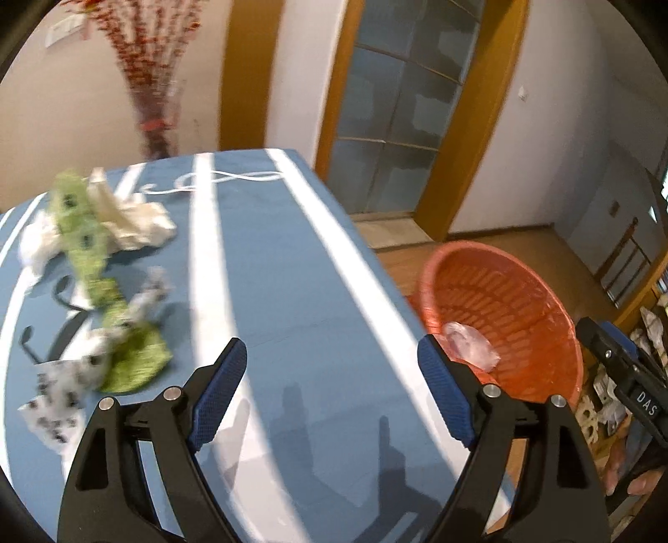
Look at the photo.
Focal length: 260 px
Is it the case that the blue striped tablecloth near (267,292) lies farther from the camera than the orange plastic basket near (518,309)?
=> nope
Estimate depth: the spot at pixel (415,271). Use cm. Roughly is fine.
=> 146 centimeters
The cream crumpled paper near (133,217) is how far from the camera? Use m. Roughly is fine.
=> 0.18 meters
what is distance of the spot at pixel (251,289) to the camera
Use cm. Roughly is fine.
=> 20 centimeters
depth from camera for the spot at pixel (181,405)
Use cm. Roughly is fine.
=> 6 centimeters
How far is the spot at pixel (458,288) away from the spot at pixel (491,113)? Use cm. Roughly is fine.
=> 131 centimeters
